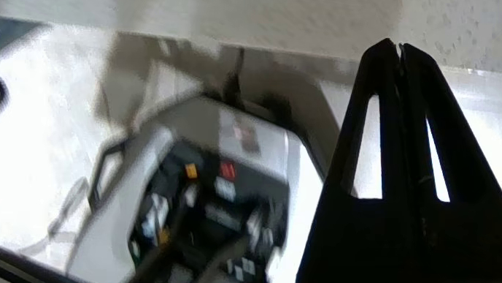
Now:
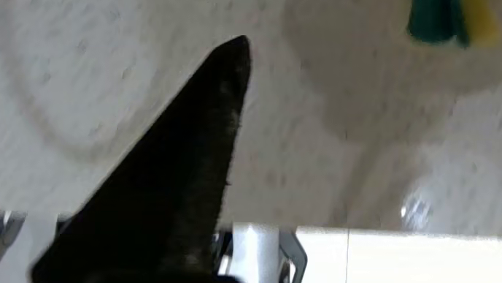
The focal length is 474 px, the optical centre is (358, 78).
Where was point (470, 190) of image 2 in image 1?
[473, 40]
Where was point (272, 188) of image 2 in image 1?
[352, 30]
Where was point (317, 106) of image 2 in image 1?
out of view
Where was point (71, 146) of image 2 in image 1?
out of view
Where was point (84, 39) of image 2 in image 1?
out of view
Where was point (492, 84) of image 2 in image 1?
out of view
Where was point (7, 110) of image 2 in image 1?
out of view
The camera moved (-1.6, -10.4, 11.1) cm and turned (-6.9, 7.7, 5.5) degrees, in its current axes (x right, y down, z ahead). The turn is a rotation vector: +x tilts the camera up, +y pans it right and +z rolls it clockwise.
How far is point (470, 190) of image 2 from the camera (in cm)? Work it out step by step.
In image 1: (473, 40)
Lens distortion: small
With the camera's turn undone = (473, 40) rotated by (6.9, -7.7, -5.5) degrees = (402, -25)
Shift in y = -25 - 190 = -215 px
Pixels from centre = -25 - 78 = -103 px
Depth = (focal length · move down - pixels from centre · move ahead) / shift = (474 · (-10.4) - (-103) · 11.1) / (-215) = (-4929.6 - (-1143.3)) / (-215) = -3786.3 / (-215) = 17.6 cm
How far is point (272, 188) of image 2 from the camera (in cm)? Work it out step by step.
In image 1: (352, 30)
Lens distortion: small
With the camera's turn undone = (352, 30) rotated by (6.9, -7.7, -5.5) degrees = (280, -26)
Shift in y = -26 - 188 = -214 px
Pixels from centre = -26 - 78 = -104 px
Depth = (focal length · move down - pixels from centre · move ahead) / shift = (474 · (-10.4) - (-104) · 11.1) / (-214) = (-4929.6 - (-1154.4)) / (-214) = -3775.2 / (-214) = 17.6 cm
